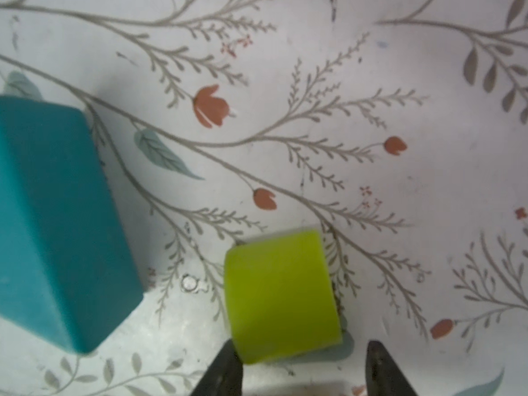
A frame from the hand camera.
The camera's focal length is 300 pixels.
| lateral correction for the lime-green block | 0.008 meters left |
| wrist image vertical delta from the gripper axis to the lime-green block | 0.025 meters up |
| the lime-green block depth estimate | 0.085 meters |
